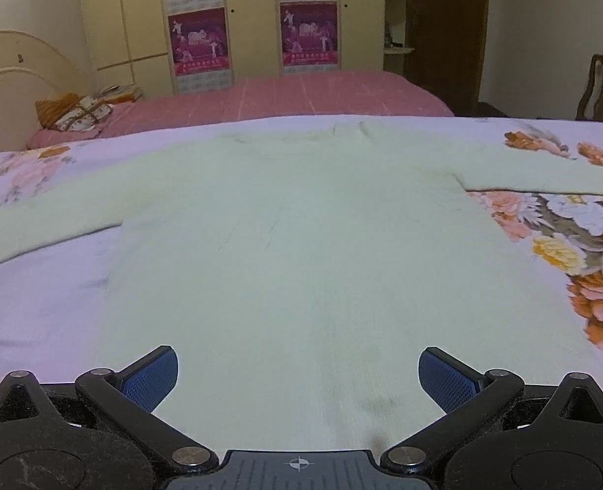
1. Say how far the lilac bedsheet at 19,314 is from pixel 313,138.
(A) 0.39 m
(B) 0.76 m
A
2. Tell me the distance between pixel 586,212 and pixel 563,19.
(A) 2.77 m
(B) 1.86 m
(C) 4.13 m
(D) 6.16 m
A
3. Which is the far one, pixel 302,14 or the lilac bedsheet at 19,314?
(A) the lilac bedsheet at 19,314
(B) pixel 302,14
B
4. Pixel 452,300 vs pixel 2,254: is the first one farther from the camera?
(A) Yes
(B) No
B
